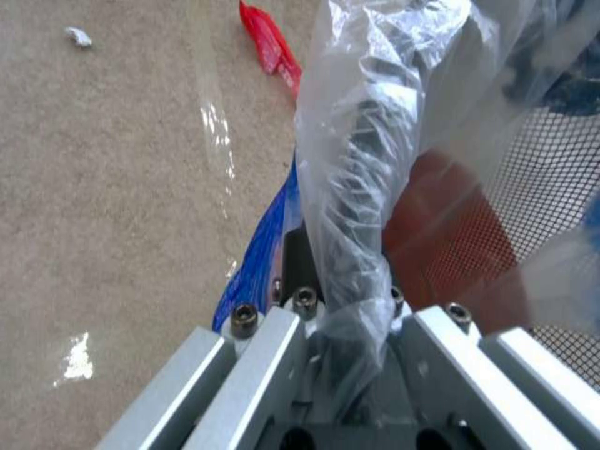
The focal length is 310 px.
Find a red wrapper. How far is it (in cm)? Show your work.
Pixel: (272, 44)
Edge pixels: (257, 53), (284, 39)
Apparent span = √((284 − 257)² + (53 − 39)²) = 30 px
Real span ≈ 5.9 cm
Distance from the camera = focal length × real span ÷ apparent span = 310 × 5.9 ÷ 30 = 61.0 cm
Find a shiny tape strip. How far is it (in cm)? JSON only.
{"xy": [215, 134], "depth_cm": 53.5}
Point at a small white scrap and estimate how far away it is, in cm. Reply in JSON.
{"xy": [78, 37], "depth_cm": 49.5}
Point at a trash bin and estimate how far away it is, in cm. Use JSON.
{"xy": [450, 250], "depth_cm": 21.6}
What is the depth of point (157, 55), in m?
0.549
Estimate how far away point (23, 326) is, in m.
0.351
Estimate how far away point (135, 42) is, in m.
0.542
